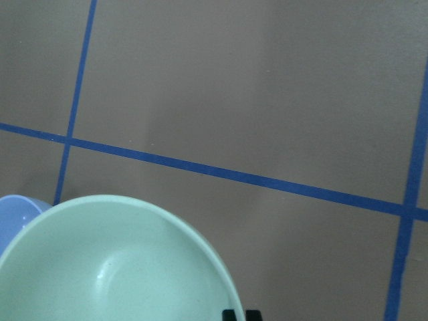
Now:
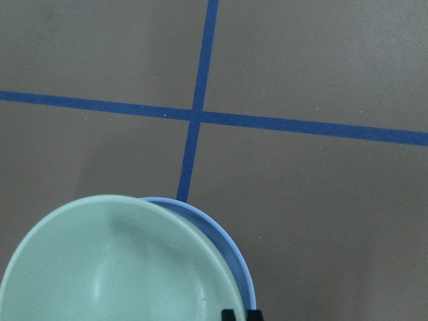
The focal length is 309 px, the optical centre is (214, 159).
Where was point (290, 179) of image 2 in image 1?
[113, 186]
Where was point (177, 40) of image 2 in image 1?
[62, 89]
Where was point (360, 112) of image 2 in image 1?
[153, 144]
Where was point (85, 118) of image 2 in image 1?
[12, 139]
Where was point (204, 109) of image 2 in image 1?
[73, 136]
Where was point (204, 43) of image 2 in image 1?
[75, 92]
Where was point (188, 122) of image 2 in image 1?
[63, 144]
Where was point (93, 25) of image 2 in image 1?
[19, 75]
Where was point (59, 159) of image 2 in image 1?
out of view
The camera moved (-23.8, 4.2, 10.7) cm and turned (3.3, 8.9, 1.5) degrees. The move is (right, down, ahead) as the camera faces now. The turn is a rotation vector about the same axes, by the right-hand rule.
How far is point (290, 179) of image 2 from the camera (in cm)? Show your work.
In image 1: (113, 186)
Lens distortion: small
Corrected for the turn = (113, 186) rotated by (-3.3, -8.9, -1.5) degrees = (57, 210)
Disparity in x = 57 - 290 = -233 px
Pixels from centre = 57 - 214 = -157 px
Depth = (focal length × move right - pixels from centre × move ahead) / disparity = (309 × (-23.8) - (-157) × 10.7) / (-233) = (-7354.2 - (-1679.9)) / (-233) = -5674.3 / (-233) = 24.4 cm
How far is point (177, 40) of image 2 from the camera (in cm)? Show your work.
In image 1: (62, 89)
Lens distortion: small
Corrected for the turn = (62, 89) rotated by (-3.3, -8.9, -1.5) degrees = (-3, 107)
Disparity in x = -3 - 177 = -180 px
Pixels from centre = -3 - 214 = -217 px
Depth = (focal length × move right - pixels from centre × move ahead) / disparity = (309 × (-23.8) - (-217) × 10.7) / (-180) = (-7354.2 - (-2321.9)) / (-180) = -5032.3 / (-180) = 28.0 cm
